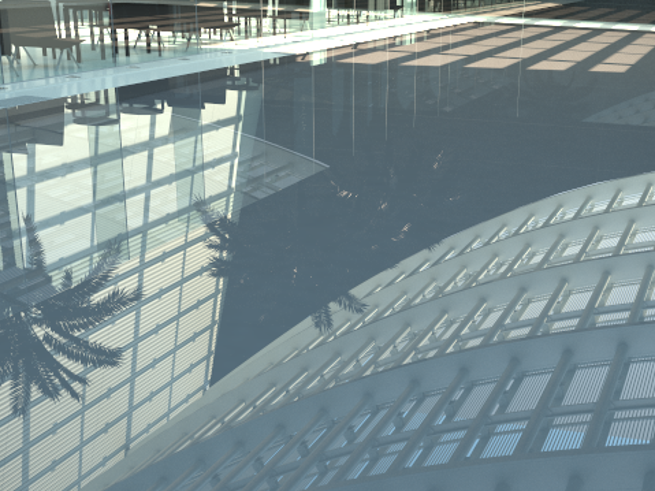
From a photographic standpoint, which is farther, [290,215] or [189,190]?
[189,190]

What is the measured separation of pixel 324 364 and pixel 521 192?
15.3 feet

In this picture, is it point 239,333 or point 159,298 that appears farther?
point 159,298

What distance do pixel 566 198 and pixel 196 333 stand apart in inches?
175

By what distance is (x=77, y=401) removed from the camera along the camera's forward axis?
4.85 meters

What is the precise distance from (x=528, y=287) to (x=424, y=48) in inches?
723

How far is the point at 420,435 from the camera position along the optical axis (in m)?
4.51

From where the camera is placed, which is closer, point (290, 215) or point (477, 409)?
point (477, 409)

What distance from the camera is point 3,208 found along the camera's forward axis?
8.55 metres

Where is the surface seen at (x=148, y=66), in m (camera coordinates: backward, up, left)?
(-18.52, 2.47, 2.54)

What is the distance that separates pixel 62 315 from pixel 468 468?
262 centimetres

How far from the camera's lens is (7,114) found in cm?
1330

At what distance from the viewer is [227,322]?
598 centimetres

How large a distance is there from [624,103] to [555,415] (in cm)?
1209

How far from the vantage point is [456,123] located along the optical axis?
13622 millimetres

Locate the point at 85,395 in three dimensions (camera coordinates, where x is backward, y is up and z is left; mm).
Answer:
(-4914, -608, 977)

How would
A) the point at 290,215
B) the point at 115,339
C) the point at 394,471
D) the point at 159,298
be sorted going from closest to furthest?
the point at 394,471 → the point at 115,339 → the point at 159,298 → the point at 290,215

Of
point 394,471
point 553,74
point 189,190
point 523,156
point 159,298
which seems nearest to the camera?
point 394,471

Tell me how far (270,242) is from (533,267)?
1667 mm

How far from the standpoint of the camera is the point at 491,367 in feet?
17.5

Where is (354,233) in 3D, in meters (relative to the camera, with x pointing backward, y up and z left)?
(-8.03, 0.07, -0.18)

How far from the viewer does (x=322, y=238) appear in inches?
309

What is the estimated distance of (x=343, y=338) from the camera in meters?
5.73
